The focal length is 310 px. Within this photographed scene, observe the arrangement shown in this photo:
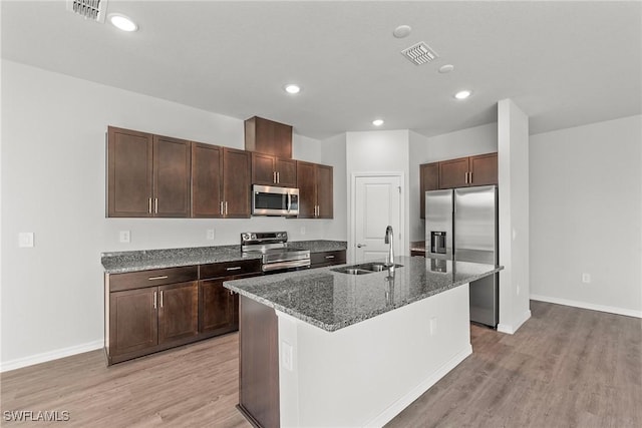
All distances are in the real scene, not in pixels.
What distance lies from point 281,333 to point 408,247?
11.5ft

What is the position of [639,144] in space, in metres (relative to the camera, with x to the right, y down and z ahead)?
(4.23, -0.92, 4.08)

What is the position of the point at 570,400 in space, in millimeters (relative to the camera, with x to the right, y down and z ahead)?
(1794, 1343, 2209)

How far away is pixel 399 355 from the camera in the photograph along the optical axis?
2104 mm

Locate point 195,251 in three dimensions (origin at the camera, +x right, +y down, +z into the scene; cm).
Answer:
(-154, 45, 375)

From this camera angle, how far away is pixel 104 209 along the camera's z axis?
10.4ft

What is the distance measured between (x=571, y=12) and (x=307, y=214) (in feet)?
11.6

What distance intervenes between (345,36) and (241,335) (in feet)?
7.49

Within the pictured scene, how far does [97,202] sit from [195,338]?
1.70 meters

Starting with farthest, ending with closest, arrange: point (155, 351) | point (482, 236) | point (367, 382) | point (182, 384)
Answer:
point (482, 236) → point (155, 351) → point (182, 384) → point (367, 382)

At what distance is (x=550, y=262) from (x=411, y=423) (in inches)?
166

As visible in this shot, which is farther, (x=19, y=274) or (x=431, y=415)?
(x=19, y=274)

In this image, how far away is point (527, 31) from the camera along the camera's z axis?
2221 mm

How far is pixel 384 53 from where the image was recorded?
2.54m

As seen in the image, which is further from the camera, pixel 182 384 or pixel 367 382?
pixel 182 384

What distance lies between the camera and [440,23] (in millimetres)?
2135

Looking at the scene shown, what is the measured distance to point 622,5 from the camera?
1.97 m

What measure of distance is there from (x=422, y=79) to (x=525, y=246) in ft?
8.64

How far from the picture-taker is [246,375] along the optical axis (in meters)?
2.02

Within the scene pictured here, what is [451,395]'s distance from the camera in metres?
2.26

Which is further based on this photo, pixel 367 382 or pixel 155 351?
pixel 155 351

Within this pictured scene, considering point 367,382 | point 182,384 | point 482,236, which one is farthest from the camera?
point 482,236

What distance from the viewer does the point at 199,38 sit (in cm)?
232
